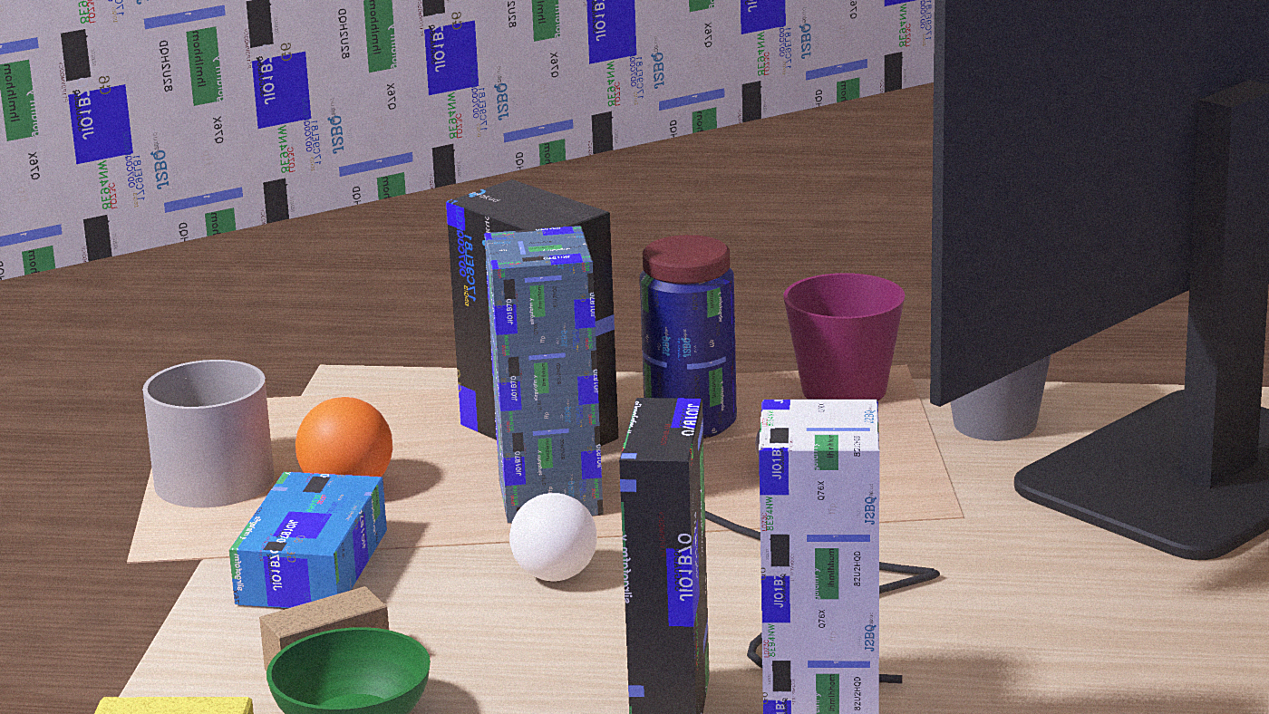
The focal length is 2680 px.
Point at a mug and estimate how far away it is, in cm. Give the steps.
Pixel: (208, 433)
Endpoints: (148, 439), (269, 428)
Apparent size = sqrt((269 - 148)^2 + (439 - 428)^2) = 121 px
Actual size ≈ 8.3 cm
Depth = focal length * actual size / apparent size = 2680 * 8.3 / 121 = 183.8 cm
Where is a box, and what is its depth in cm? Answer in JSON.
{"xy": [665, 556], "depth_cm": 149.9}
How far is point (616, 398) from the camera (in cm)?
192.4
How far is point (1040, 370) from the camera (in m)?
1.898
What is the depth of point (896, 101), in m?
5.165
